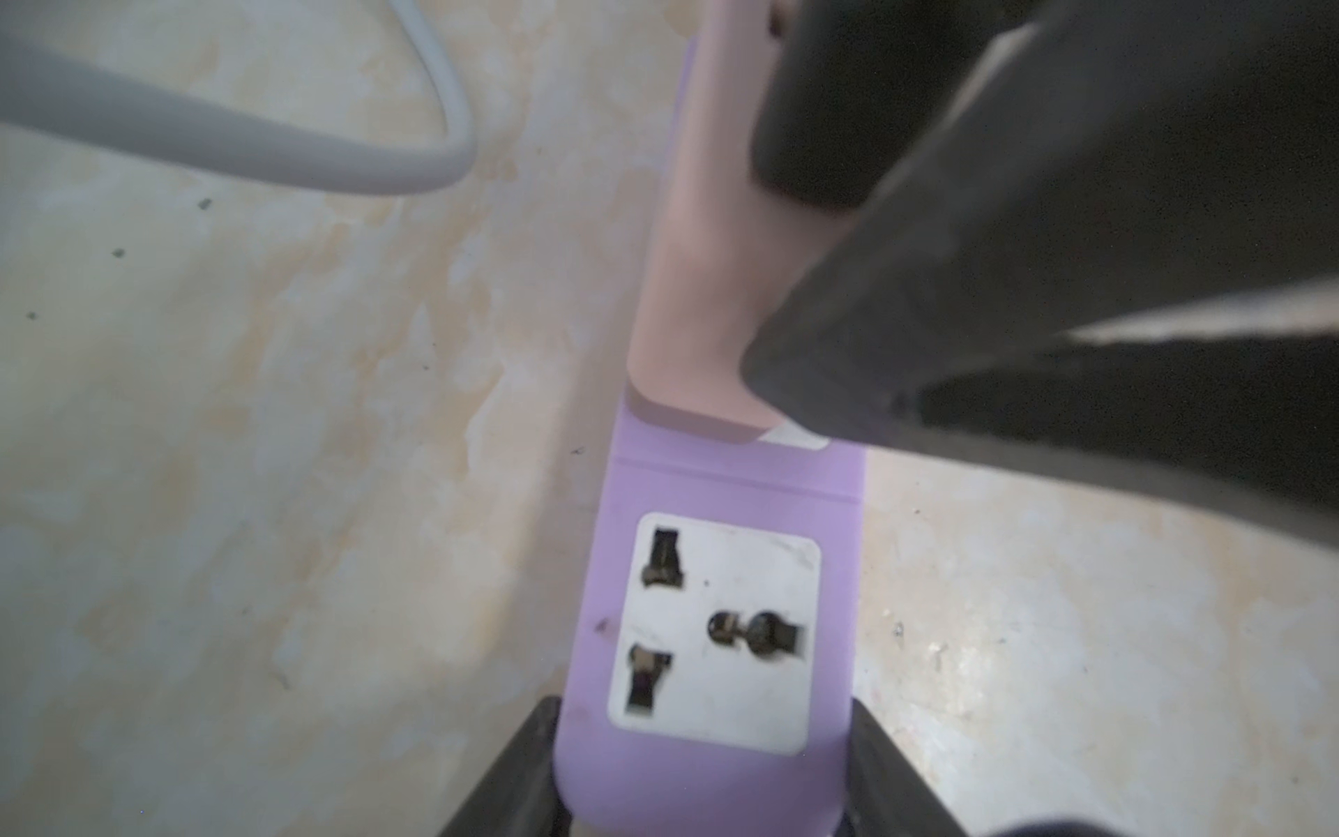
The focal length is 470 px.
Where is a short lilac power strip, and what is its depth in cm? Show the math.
Position in the image: (648, 777)
Opposite edges: (580, 612), (853, 659)
Size in the image = √((853 − 580)² + (659 − 612)²) = 277 px
Real size ≈ 4.3 cm
Depth = focal length × real size / size in the image = 470 × 4.3 / 277 = 7.3 cm
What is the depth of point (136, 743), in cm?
9.1
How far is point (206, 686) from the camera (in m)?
0.09
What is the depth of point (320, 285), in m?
0.11
